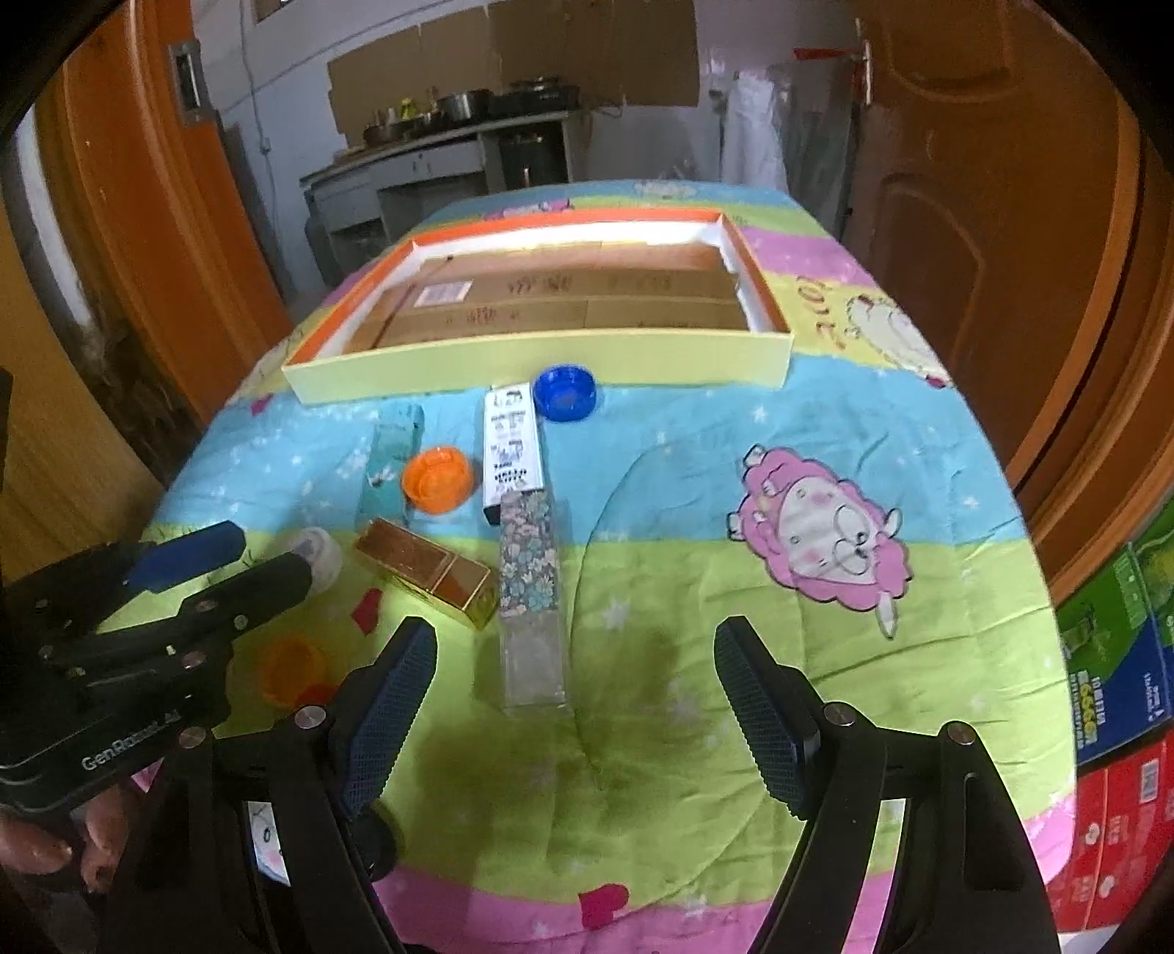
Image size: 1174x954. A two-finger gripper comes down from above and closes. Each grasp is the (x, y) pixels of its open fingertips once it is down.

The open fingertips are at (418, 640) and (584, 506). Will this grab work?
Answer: Yes

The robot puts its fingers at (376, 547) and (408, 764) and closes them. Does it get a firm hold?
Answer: No

